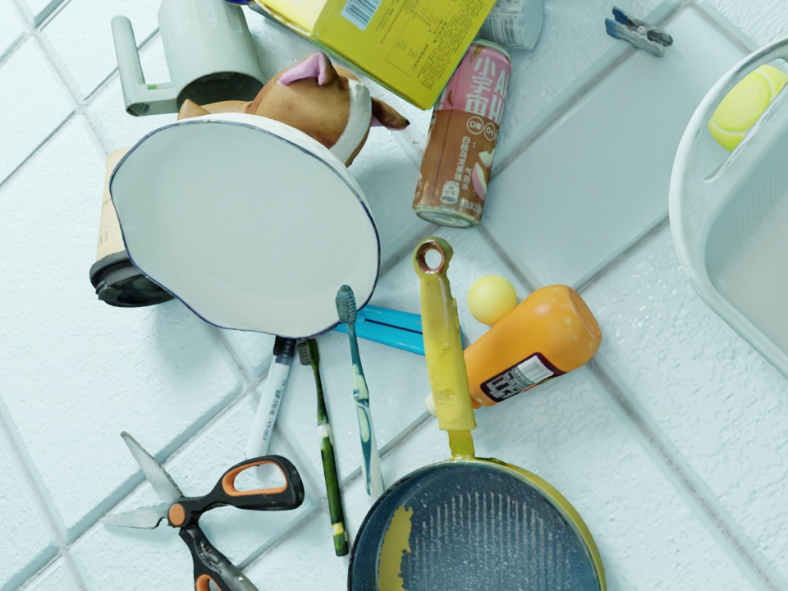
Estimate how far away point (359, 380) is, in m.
0.592
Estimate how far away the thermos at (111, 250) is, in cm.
69.1
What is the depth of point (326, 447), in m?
0.634
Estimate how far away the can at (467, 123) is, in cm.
62.2
